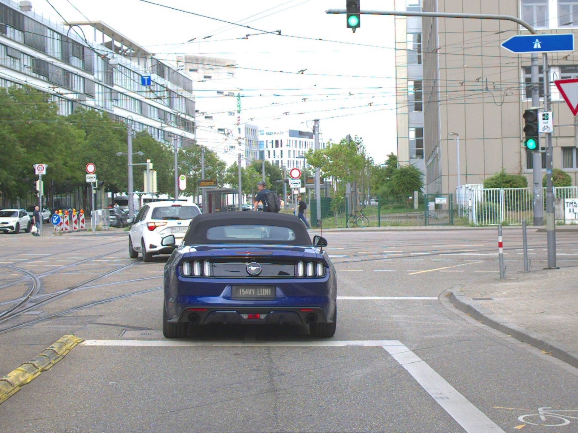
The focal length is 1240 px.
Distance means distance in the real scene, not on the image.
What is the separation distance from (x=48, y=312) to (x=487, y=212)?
49033mm

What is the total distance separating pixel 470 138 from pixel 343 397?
216 feet

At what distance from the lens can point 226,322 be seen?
1254cm

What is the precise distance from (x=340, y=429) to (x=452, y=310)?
9017mm

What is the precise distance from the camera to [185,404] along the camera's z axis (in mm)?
9458

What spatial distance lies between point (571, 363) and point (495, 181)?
59.7m

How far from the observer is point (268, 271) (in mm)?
12448

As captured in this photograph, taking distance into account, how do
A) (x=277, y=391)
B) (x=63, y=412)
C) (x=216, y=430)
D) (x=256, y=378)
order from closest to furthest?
(x=216, y=430)
(x=63, y=412)
(x=277, y=391)
(x=256, y=378)

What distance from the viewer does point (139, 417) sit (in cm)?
889

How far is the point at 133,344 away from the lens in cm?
1309

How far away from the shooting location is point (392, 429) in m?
8.35

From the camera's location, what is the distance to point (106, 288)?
21.1m

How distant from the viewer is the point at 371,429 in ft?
27.7

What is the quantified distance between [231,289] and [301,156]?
54.2 meters

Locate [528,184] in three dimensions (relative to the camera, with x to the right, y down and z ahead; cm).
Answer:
(1319, -173, 6803)

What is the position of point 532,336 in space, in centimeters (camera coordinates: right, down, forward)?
(270, 132, 1366)

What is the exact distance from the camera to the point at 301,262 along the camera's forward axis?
12636mm

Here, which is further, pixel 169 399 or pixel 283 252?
pixel 283 252

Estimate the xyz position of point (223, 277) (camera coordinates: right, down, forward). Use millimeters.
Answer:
(-658, 607, 12475)

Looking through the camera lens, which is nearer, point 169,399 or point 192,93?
point 169,399

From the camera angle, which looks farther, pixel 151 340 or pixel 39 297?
pixel 39 297

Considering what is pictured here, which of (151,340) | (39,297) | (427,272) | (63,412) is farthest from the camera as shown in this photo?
(427,272)

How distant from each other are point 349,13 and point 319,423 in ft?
53.4
